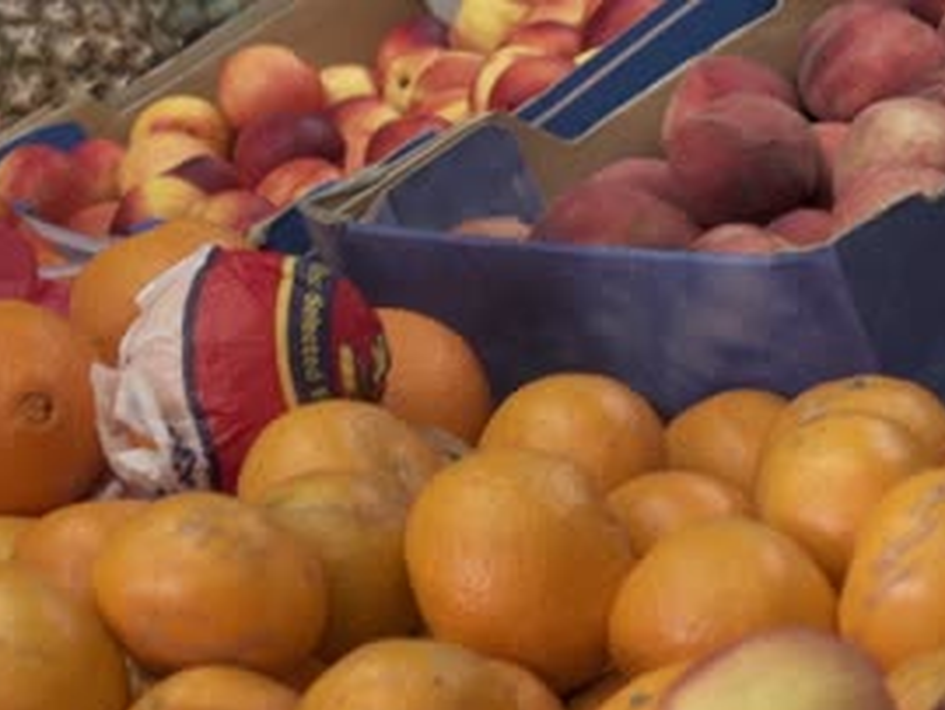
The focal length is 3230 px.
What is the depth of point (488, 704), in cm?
92.6
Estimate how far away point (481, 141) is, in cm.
140.5
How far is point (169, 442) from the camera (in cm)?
113.2
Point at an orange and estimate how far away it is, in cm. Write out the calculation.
Pixel: (519, 561)
Endpoints: (449, 466), (600, 673)
Span in pixels = sqrt((600 - 449)^2 + (673 - 466)^2) = 256 px
True span ≈ 7.8 cm
Distance from the camera = focal length * true span / span in pixels = 3230 * 7.8 / 256 = 98.4 cm
